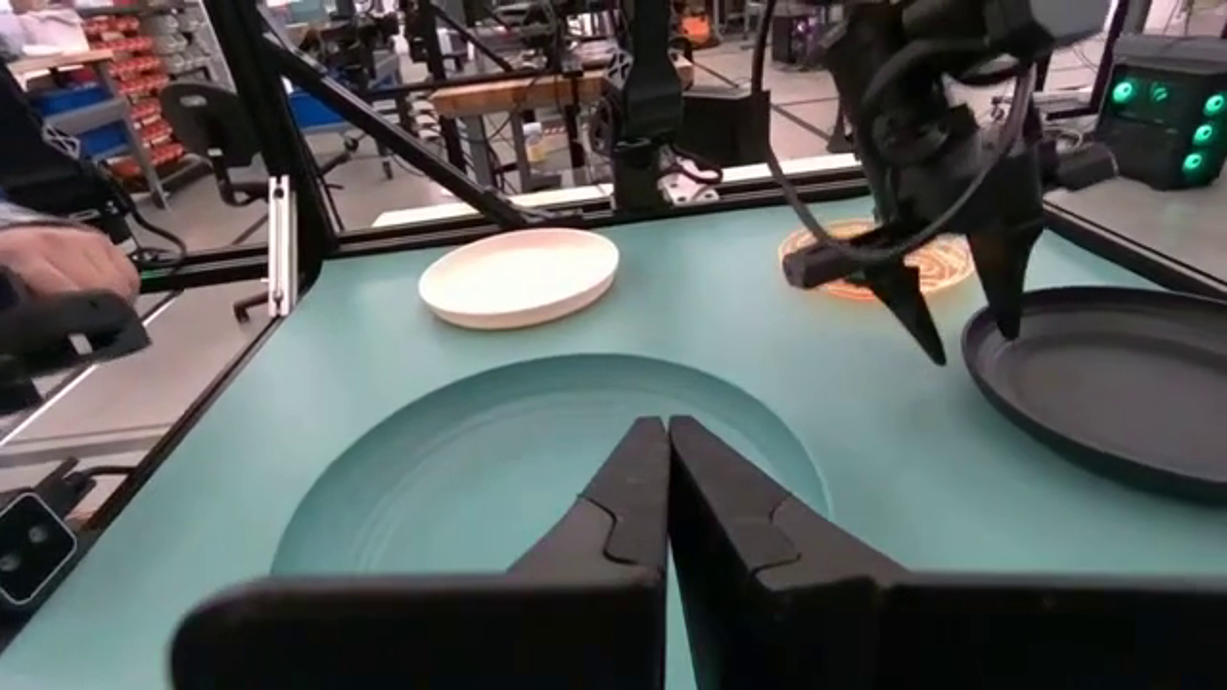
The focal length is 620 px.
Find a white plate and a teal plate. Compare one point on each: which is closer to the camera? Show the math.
White plate: pixel (526, 276), depth ~ 58.9 cm
Teal plate: pixel (453, 485), depth ~ 33.5 cm
Comparison: 33.5 < 58.9
Answer: teal plate
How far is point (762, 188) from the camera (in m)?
0.720
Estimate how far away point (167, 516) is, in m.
0.365
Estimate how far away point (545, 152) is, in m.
3.030
